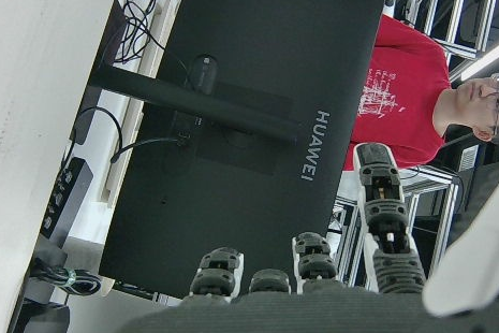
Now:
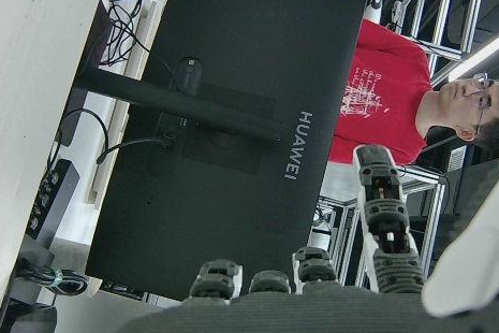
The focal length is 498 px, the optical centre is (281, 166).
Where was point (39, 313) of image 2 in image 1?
[52, 313]
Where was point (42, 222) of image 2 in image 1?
[56, 221]
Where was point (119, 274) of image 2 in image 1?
[132, 274]
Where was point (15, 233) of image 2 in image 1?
[29, 233]
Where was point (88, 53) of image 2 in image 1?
[103, 50]
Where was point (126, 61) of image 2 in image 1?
[139, 59]
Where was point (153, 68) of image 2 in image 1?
[168, 66]
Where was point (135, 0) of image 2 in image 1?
out of view
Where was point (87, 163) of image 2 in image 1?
[101, 162]
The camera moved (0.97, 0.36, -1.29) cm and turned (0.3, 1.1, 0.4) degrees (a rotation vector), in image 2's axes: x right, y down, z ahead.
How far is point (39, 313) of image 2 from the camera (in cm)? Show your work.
Match in image 1: (52, 313)
Lens distortion: small
With the camera's turn undone = (52, 313) rotated by (-0.3, -1.1, -0.4) degrees = (41, 319)
Parallax in y = 319 − 313 = 6 px, too small to triangulate
Estimated depth ≈ 74.9 cm
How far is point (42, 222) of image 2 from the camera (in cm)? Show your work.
Match in image 1: (56, 221)
Lens distortion: small
With the camera's turn undone = (56, 221) rotated by (-0.3, -1.1, -0.4) degrees = (45, 226)
Parallax in y = 226 − 222 = 4 px, too small to triangulate
Estimated depth ≈ 75.4 cm
